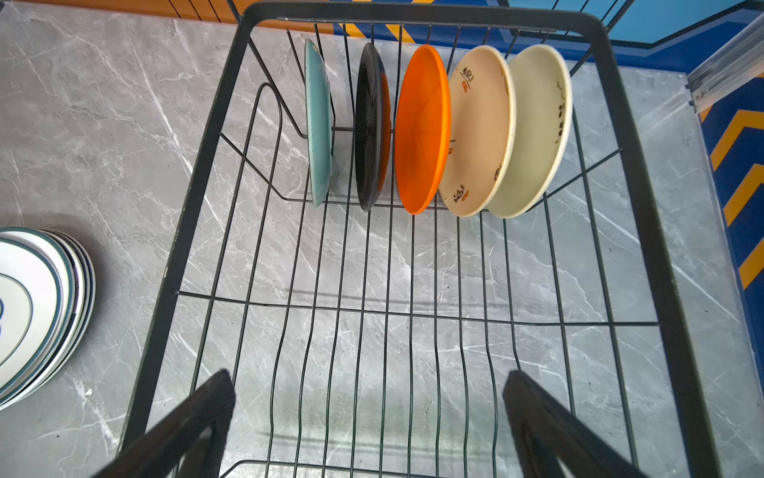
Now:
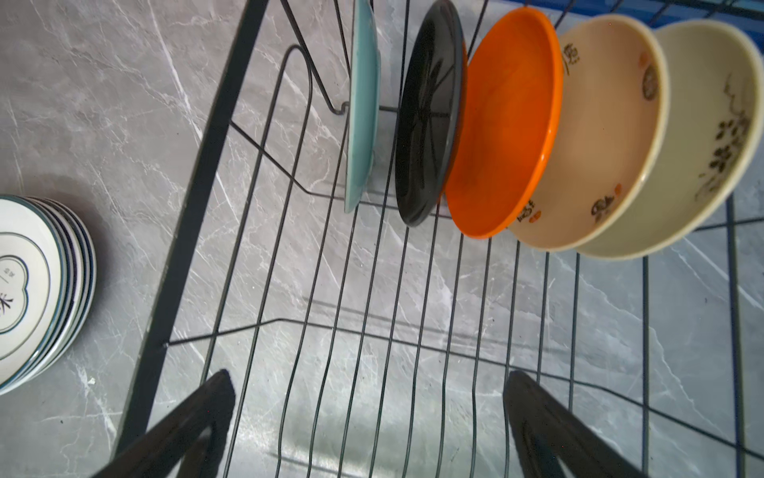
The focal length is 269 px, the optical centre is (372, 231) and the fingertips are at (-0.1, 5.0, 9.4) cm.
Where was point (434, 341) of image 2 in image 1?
[401, 310]
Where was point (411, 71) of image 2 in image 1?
[358, 99]
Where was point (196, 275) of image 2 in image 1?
[189, 282]
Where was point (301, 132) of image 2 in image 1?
[274, 153]
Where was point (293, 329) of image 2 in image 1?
[277, 317]
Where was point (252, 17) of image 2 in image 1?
[231, 66]
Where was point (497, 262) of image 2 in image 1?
[446, 239]
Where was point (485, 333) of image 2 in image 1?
[443, 299]
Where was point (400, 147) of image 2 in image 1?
[357, 157]
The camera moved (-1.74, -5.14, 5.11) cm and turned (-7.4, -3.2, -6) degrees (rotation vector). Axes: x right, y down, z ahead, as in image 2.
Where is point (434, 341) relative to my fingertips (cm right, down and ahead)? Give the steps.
In image 1: (401, 310)
Lens distortion: small
With the camera's turn undone = (401, 310) rotated by (7.4, 3.2, 6) degrees = (409, 277)
Disparity in y = 277 - 341 = -64 px
Pixels from centre = 277 - 231 = 46 px
Depth = (focal length * move down - pixels from centre * move ahead) / disparity = (269 * (-5.14) - 46 * 5.11) / (-64) = (-1382.66 - 235.06) / (-64) = -1617.72 / (-64) = 25.3 cm
Right of the camera: about 5.8 cm
Down from the camera: about 9.7 cm
From the fingertips = (right, down, depth) - fingertips = (5.8, 9.7, 25.3) - (-0.1, 5.0, 9.4) = (5.9, 4.7, 15.9) cm
Between the fingers? no
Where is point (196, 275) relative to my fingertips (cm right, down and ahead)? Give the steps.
In image 1: (189, 282)
Lens distortion: small
With the camera's turn undone = (189, 282) rotated by (7.4, 3.2, 6) degrees = (210, 228)
Disparity in y = 228 - 275 = -47 px
Pixels from centre = 228 - 231 = -3 px
Depth = (focal length * move down - pixels from centre * move ahead) / disparity = (269 * (-5.14) - (-3) * 5.11) / (-47) = (-1382.66 - (-15.33)) / (-47) = -1367.33 / (-47) = 29.1 cm
Right of the camera: about -19.0 cm
Down from the camera: about 4.5 cm
From the fingertips = (right, down, depth) - fingertips = (-19.0, 4.5, 29.1) - (-0.1, 5.0, 9.4) = (-18.9, -0.5, 19.7) cm
Between the fingers? no
